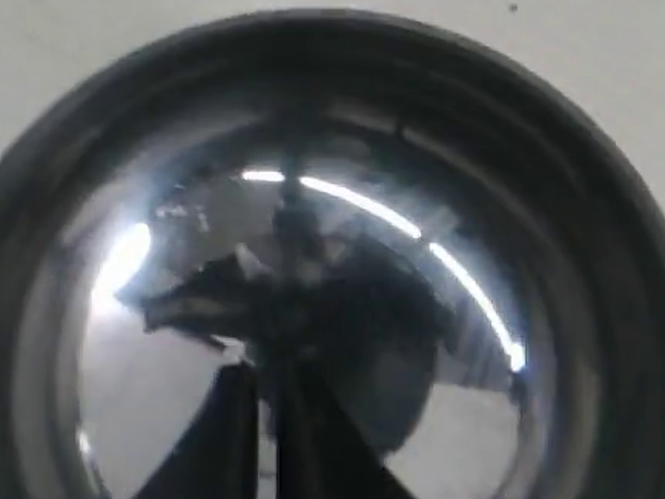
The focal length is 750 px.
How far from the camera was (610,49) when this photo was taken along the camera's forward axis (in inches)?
8.94

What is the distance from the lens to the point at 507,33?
22.6 centimetres

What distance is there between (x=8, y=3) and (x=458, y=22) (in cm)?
13.6

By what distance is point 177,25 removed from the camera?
0.223 m

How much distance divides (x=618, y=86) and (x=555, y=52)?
20mm

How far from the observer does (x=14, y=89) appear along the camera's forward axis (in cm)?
22.0

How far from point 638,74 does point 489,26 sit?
0.146 ft

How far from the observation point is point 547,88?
0.714 ft

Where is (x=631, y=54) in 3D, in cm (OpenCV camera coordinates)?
(8.6, -5.7, 22.7)

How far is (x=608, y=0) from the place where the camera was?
0.228 meters

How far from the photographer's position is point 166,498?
78mm

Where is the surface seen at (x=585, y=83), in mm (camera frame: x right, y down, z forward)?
(73, -48, 226)

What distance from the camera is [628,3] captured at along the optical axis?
0.228 m

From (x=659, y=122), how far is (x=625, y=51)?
23mm

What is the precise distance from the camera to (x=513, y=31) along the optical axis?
22.7 centimetres

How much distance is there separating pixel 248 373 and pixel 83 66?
0.146m

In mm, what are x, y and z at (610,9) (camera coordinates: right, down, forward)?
(81, -70, 228)
